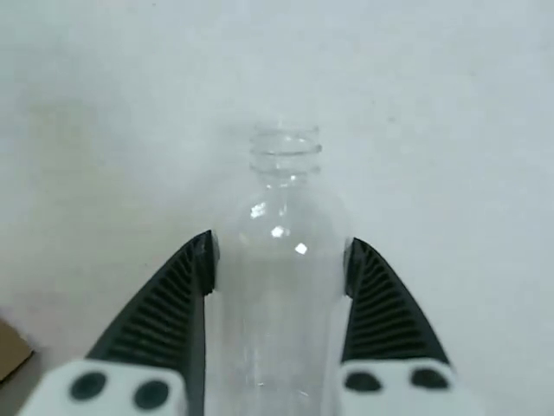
(1) distance from camera to point 341,250?
Solution: around 14.8 centimetres
(2) please estimate depth for point 509,134
Solution: around 13.9 centimetres
(3) What's the distance between point 415,23 and point 42,214?
Solution: around 15.9 centimetres
(4) Say the depth of point 376,42.
Solution: around 13.4 centimetres
(5) What is the direct line distance between point 509,134 and point 108,360?
Solution: around 14.2 centimetres
